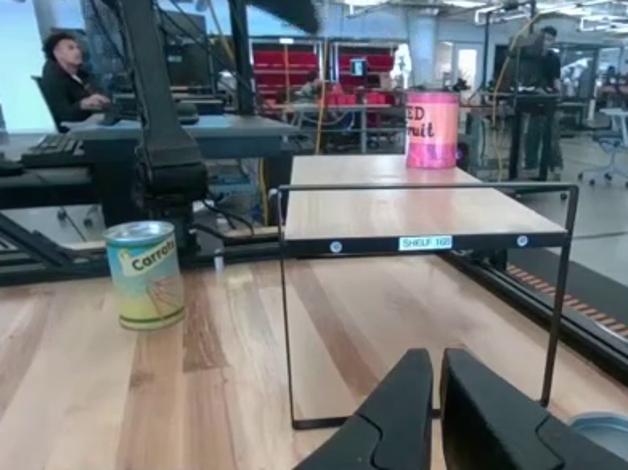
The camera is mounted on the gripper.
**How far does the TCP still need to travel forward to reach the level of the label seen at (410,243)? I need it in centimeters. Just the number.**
24.1

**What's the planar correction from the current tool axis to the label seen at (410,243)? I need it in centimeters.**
right: 0.3, down: 4.1

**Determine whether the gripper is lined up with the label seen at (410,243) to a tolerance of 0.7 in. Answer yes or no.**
no

